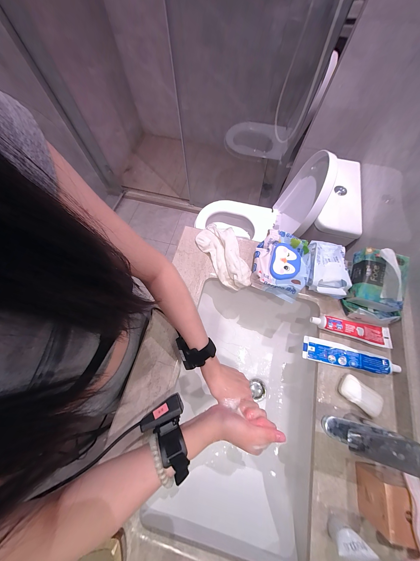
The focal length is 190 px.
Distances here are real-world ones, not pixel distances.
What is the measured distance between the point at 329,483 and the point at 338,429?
160mm

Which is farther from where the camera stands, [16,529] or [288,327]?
[288,327]

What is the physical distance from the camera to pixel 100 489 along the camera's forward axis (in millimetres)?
237

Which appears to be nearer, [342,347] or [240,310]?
[342,347]

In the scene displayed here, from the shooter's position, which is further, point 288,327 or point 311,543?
point 288,327

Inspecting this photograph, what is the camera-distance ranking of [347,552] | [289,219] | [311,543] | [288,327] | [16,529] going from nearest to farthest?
1. [16,529]
2. [347,552]
3. [311,543]
4. [288,327]
5. [289,219]

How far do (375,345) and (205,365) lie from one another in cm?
41.5

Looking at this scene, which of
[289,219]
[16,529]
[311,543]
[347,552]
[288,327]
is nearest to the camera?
[16,529]

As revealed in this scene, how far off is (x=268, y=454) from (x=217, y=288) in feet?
1.549

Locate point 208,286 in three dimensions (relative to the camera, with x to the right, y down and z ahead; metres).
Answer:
(-0.006, 0.016, 0.568)

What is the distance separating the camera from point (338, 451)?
382mm

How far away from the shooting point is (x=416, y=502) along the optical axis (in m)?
0.301

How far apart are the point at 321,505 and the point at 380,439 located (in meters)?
0.207

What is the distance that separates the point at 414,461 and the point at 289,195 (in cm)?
109.6

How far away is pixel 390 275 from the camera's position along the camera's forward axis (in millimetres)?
426

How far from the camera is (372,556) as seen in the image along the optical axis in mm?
292

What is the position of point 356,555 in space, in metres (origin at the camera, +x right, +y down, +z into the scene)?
(0.229, 0.428, 0.295)

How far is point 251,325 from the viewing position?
626mm

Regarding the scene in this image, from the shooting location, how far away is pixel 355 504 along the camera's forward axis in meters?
0.352

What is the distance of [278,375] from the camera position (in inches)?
23.05

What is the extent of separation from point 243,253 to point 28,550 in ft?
1.866

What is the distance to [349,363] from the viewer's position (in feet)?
1.404

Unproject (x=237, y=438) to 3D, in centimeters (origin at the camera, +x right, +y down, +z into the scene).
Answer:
(4.2, 24.3, 29.1)
